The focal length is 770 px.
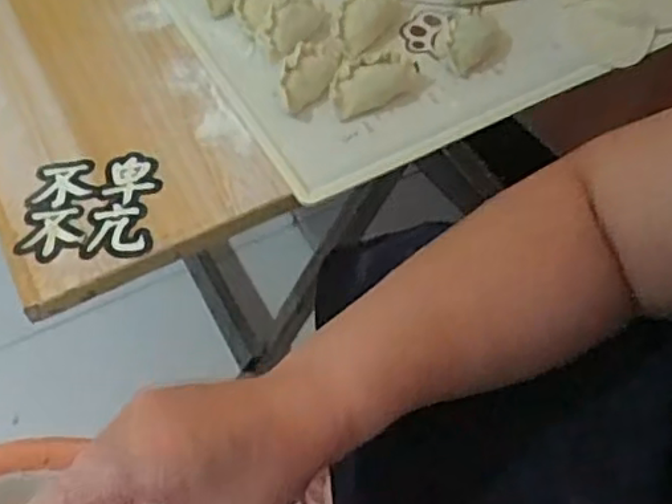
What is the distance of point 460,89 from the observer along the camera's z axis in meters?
0.479

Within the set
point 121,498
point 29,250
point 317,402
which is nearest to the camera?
point 121,498

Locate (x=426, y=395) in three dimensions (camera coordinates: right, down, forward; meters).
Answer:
(0.042, 0.068, 0.362)

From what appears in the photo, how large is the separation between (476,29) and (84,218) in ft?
0.878

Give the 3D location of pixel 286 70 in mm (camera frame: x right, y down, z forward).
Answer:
(-30, -111, 468)

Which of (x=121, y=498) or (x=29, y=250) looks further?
(x=29, y=250)

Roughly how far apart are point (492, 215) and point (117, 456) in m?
0.223

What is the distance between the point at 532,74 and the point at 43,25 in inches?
13.11

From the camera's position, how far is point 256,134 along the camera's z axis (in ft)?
1.525

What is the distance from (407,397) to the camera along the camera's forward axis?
0.354m

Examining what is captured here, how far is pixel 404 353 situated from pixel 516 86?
0.211 m

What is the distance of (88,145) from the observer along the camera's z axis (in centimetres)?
46.3

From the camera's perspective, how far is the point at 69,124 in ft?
1.563

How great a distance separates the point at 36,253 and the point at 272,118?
0.158 metres

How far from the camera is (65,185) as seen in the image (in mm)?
447

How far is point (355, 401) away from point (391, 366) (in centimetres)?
2.6

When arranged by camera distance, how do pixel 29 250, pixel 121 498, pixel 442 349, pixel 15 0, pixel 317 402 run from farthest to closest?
pixel 15 0 → pixel 29 250 → pixel 442 349 → pixel 317 402 → pixel 121 498

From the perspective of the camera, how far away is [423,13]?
0.524 meters

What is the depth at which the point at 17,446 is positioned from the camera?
47.9 cm

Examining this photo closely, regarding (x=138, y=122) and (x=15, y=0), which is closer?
(x=138, y=122)

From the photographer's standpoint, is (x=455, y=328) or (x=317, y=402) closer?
(x=317, y=402)

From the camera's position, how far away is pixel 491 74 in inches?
19.05

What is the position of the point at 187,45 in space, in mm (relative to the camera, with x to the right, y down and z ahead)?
(-99, -138, 511)
